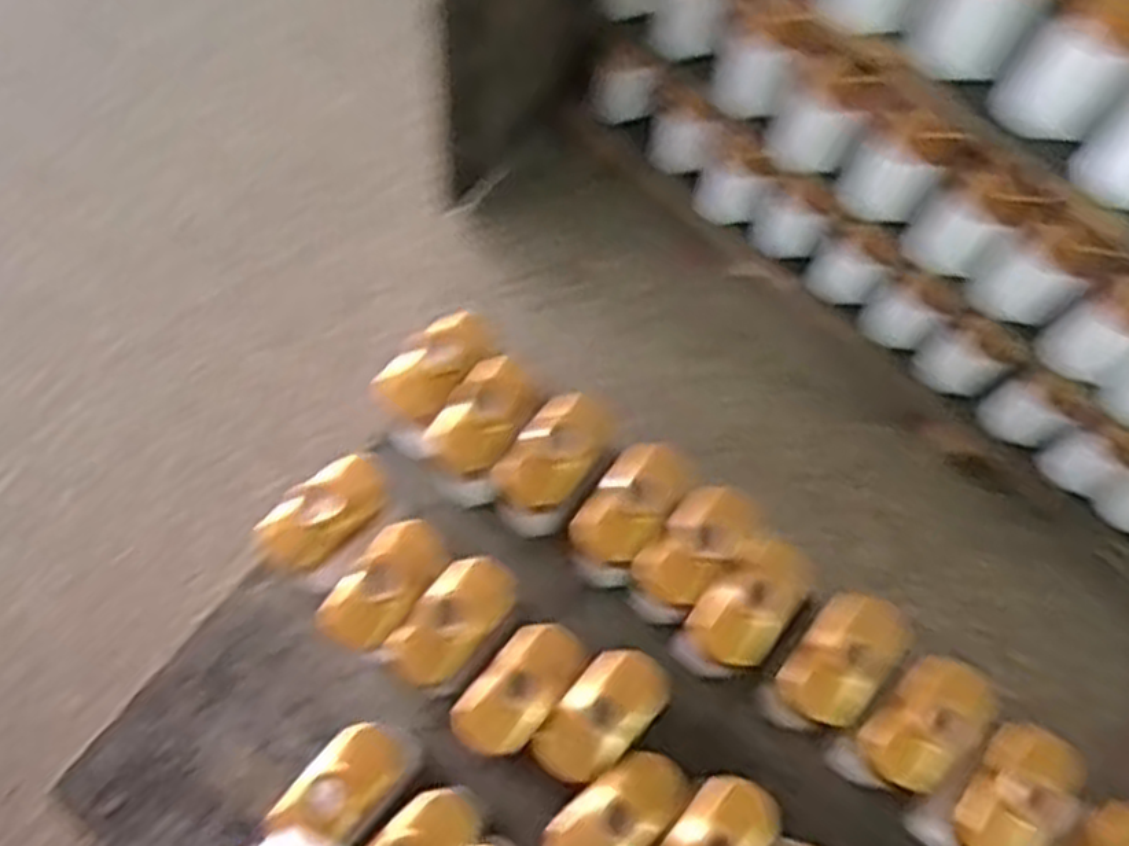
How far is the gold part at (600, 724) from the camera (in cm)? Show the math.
Opposite edges: (651, 657), (552, 775)
Actual size ≈ 12.2 cm
Size in the image = √((651 − 552)² + (775 − 657)²) = 154 px
Focal length ≈ 1040 px
Depth = focal length × actual size ÷ size in the image = 1040 × 12.2 ÷ 154 = 82.4 cm
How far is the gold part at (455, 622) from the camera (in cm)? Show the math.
Opposite edges: (500, 563), (399, 676)
Actual size ≈ 12.4 cm
Size in the image = √((500 − 399)² + (676 − 563)²) = 152 px
Depth = focal length × actual size ÷ size in the image = 1040 × 12.4 ÷ 152 = 84.8 cm
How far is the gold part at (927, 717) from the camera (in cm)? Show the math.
Opposite edges: (974, 668), (880, 780)
Actual size ≈ 11.6 cm
Size in the image = √((974 − 880)² + (780 − 668)²) = 146 px
Depth = focal length × actual size ÷ size in the image = 1040 × 11.6 ÷ 146 = 82.6 cm
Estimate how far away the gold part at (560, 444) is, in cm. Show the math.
Opposite edges: (599, 400), (513, 508)
Actual size ≈ 11.9 cm
Size in the image = √((599 − 513)² + (508 − 400)²) = 138 px
Depth = focal length × actual size ÷ size in the image = 1040 × 11.9 ÷ 138 = 89.7 cm
